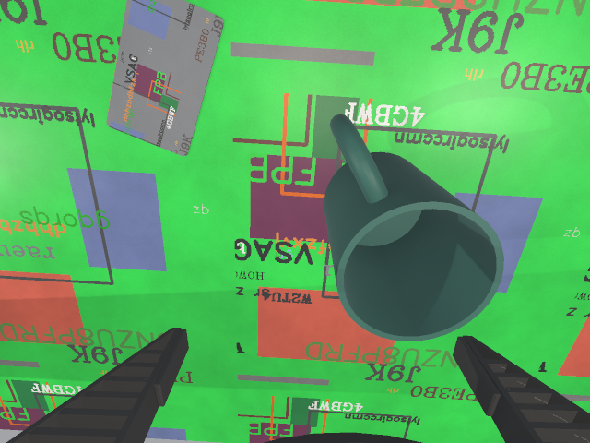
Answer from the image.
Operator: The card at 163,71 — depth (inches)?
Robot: roughly 7.7 in
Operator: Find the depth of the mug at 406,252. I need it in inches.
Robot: roughly 8.5 in
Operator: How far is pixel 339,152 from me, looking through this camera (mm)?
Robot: roughly 213 mm
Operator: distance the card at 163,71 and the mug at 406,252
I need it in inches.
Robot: roughly 7.5 in
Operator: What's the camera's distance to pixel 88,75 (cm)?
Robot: roughly 19.8 cm
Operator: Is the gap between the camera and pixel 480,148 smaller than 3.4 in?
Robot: no
